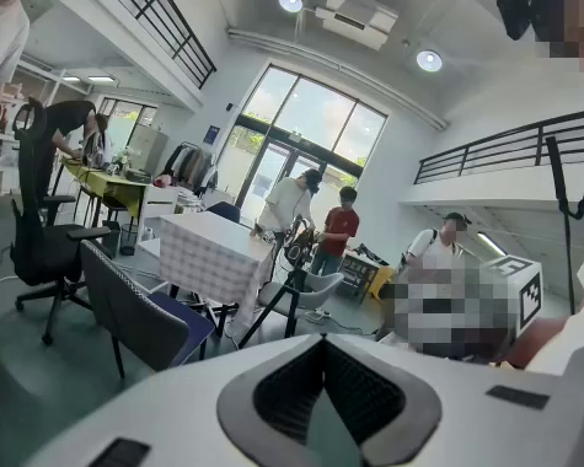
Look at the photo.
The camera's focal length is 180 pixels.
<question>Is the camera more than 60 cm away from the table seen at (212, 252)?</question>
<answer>Yes</answer>
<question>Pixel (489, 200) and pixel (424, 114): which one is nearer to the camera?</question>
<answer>Pixel (489, 200)</answer>
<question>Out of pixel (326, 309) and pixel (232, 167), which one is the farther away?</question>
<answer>Pixel (232, 167)</answer>
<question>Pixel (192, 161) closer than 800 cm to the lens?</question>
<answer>Yes</answer>
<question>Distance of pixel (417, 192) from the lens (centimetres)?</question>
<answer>369 cm</answer>
